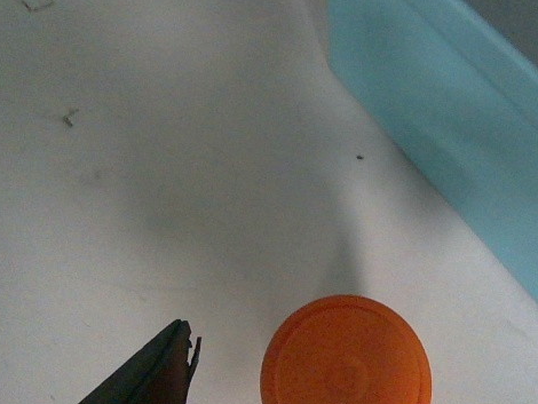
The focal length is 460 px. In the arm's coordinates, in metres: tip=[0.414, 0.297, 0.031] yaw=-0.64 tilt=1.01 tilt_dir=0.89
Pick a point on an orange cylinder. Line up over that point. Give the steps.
Orange cylinder: at (347, 381)
Where the gripper would land: (343, 346)
Gap right in the picture ≈ 0.002 m
Gap up in the picture ≈ -0.009 m
Picture right, in the arm's axes = (cos(yaw), sin(yaw)) = (cos(-0.64), sin(-0.64)) = (0.802, -0.597)
Picture up, in the arm's axes = (-sin(yaw), cos(yaw)) = (0.597, 0.802)
Move = gap right × picture right + gap up × picture up = 0.002 × (0.802, -0.597) + (-0.009) × (0.597, 0.802) = (-0.004, -0.008) m
Target = tip + move = (0.414, 0.297) + (-0.004, -0.008) = (0.410, 0.289) m
Length of the move = √((-0.004)² + (-0.008)²) = 0.009 m
Lined up already (within 0.02 m)? 0.009 < 0.02, so yes
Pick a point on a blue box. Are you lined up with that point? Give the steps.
Blue box: at (503, 169)
Where the gripper would land: (343, 346)
Gap right in the picture ≈ 0.066 m
Gap up in the picture ≈ 0.074 m
Picture right, in the arm's axes = (cos(yaw), sin(yaw)) = (cos(-0.64), sin(-0.64)) = (0.802, -0.597)
Picture up, in the arm's axes = (-sin(yaw), cos(yaw)) = (0.597, 0.802)
Move = gap right × picture right + gap up × picture up = 0.066 × (0.802, -0.597) + 0.074 × (0.597, 0.802) = (0.097, 0.020) m
Target = tip + move = (0.414, 0.297) + (0.097, 0.020) = (0.511, 0.317) m
Length of the move = √(0.097² + 0.020²) = 0.099 m
Lined up (within 0.02 m)? 0.099 ≥ 0.02, so no
